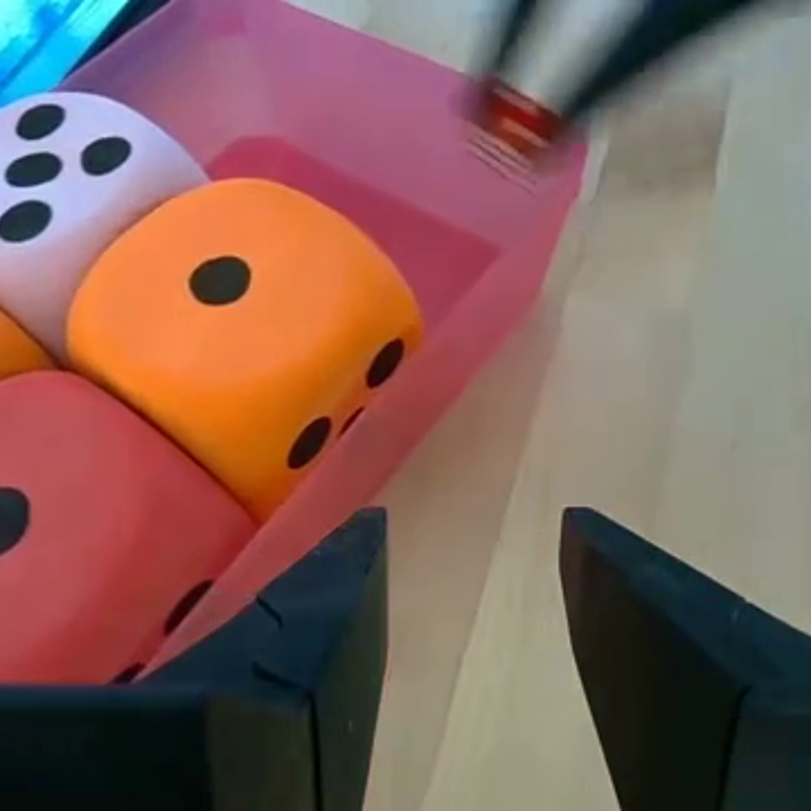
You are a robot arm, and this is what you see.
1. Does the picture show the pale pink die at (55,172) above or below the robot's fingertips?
Above
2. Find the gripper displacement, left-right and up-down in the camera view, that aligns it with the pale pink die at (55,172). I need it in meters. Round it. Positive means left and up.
(0.11, 0.05)
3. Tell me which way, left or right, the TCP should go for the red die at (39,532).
left
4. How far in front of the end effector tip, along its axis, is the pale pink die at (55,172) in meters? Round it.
0.13
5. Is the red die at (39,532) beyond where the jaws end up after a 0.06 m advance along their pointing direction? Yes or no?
No
